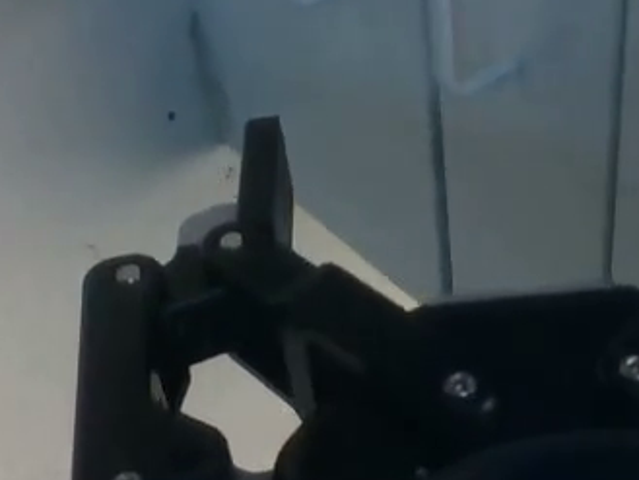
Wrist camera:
Relative to the camera, the spot at pixel <61, 335> sits at a depth of 57.8 centimeters.
The camera is separated from the spot at pixel <6, 131> by 50.5 centimeters.
Along the camera's viewing axis, the spot at pixel <45, 428> is 60.1 centimeters out.
The distance from the camera to the spot at pixel <447, 107> comes out to 38.5 centimeters.
The distance from the camera to the spot at pixel <385, 14> comes out to 38.7 centimeters.
